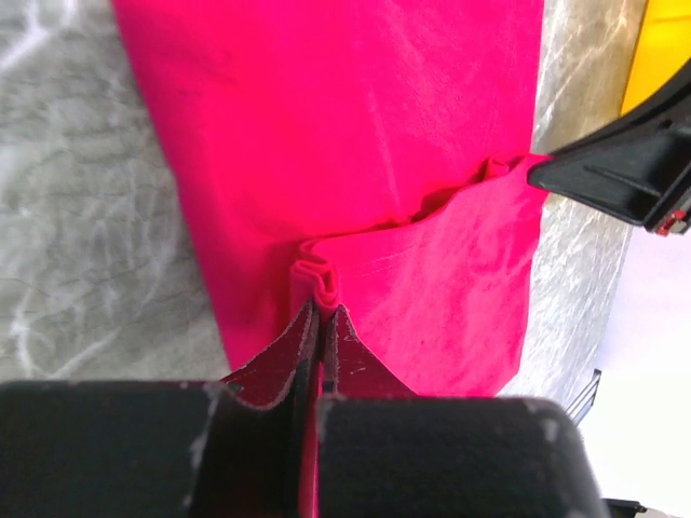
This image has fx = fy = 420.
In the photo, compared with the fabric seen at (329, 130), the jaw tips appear lower.
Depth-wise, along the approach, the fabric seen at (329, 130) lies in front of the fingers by 6 centimeters.
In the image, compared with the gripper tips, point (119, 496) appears lower.
